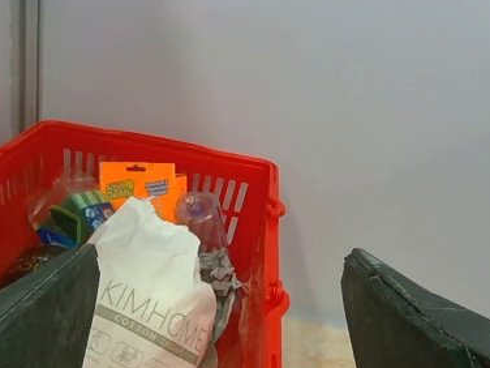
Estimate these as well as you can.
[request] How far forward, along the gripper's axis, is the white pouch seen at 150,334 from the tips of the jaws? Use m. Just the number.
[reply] 0.092
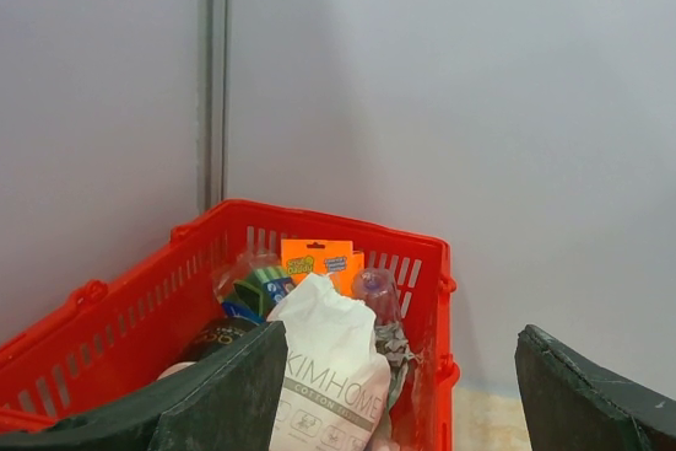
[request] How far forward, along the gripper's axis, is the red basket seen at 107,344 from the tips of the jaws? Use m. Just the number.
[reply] 0.141
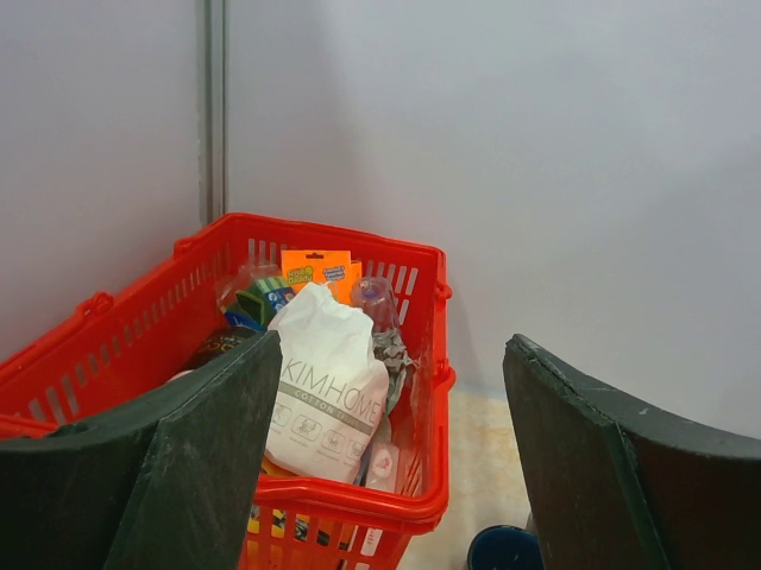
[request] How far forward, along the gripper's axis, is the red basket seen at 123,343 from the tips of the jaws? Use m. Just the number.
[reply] 0.154
